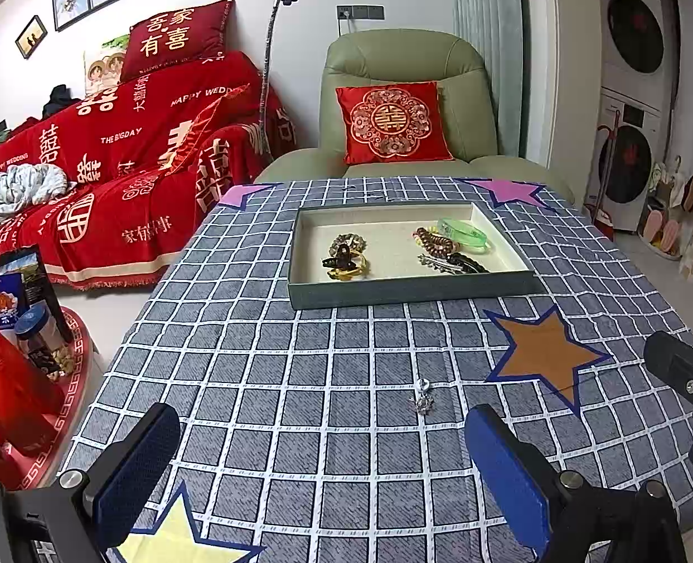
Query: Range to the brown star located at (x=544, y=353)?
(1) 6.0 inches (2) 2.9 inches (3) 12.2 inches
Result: (3) 12.2 inches
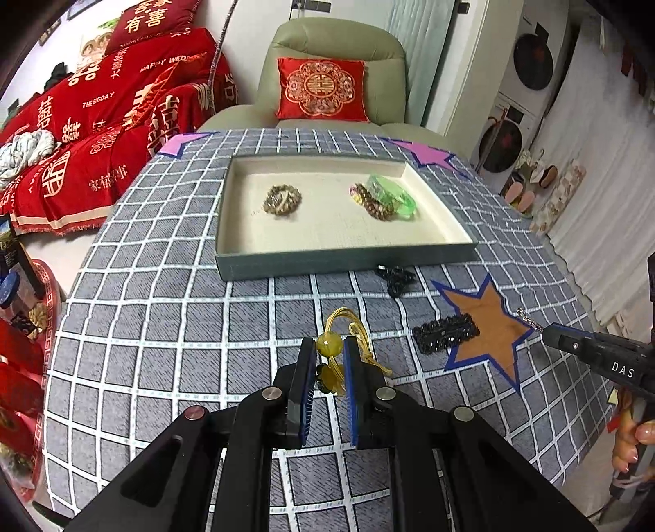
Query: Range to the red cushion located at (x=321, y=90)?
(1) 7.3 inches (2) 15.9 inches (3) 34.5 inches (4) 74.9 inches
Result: (3) 34.5 inches
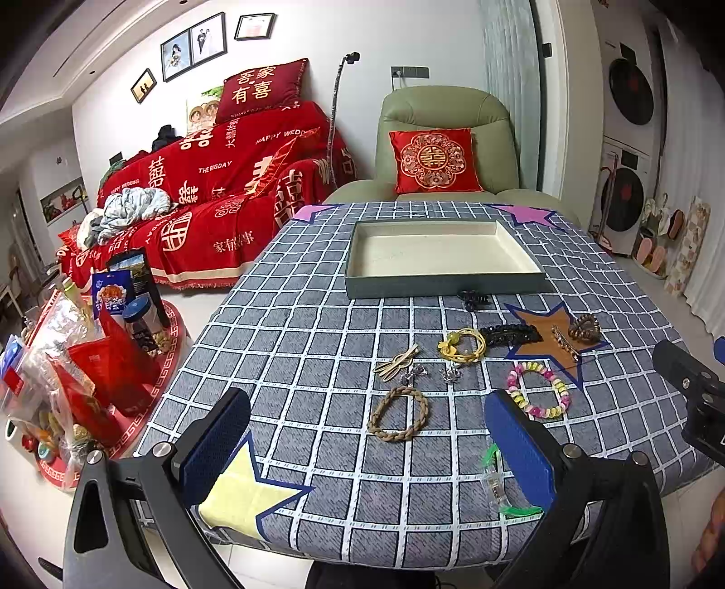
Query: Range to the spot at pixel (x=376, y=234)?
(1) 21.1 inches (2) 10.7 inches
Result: (1) 21.1 inches
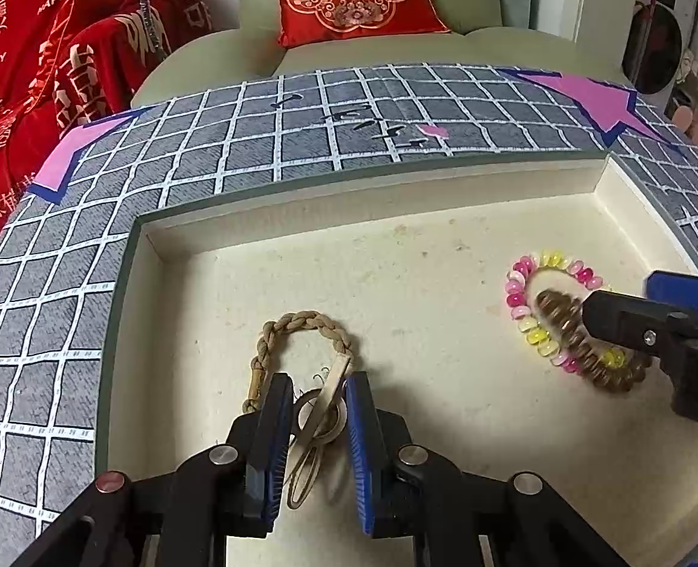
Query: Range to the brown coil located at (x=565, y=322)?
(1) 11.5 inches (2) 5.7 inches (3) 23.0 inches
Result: (2) 5.7 inches
